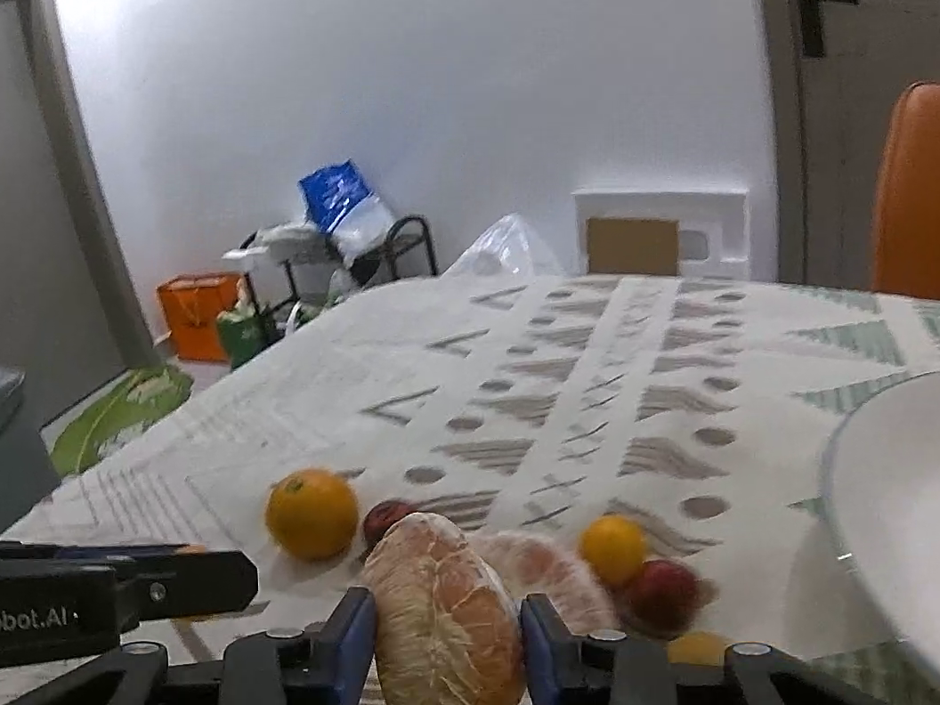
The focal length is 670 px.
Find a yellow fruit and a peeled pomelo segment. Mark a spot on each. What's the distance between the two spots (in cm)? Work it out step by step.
Yellow fruit: at (311, 514), depth ≈ 26.4 cm
Peeled pomelo segment: at (449, 643), depth ≈ 12.0 cm
Gap across the image ≈ 5.7 cm
Depth gap = 26.4 - 12.0 = 14.4 cm
Total distance = sqrt(gap across the image^2 + depth gap^2) = sqrt(5.7^2 + 14.4^2) = 15.5 cm
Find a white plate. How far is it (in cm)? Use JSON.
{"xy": [939, 478], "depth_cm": 21.9}
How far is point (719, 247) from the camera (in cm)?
152.8
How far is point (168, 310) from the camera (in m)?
2.502
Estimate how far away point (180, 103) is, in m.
2.083
